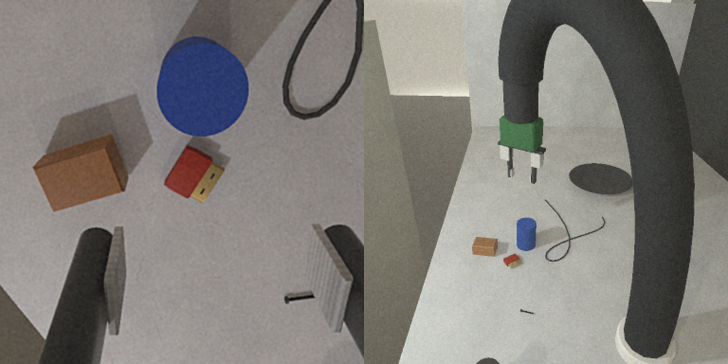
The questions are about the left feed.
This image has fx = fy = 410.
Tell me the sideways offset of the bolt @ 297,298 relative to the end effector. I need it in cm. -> right by 8.4 centimetres
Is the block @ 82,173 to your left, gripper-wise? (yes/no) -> yes
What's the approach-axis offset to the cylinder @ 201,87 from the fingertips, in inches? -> 4.5 inches
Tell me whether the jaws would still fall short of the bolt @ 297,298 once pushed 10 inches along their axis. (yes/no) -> no
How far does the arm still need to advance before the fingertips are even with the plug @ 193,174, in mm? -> 159 millimetres
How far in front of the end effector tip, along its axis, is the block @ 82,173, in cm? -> 14.3 centimetres
